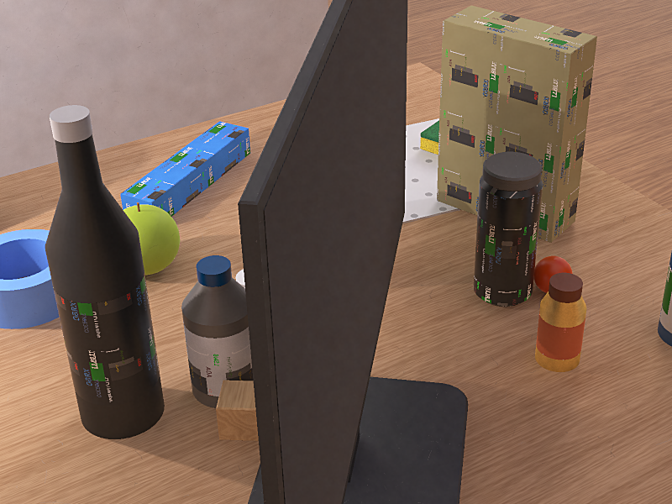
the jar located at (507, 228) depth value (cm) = 103.3
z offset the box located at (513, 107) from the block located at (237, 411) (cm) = 21.5
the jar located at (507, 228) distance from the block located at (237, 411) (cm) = 32.0
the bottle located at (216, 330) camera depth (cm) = 92.3
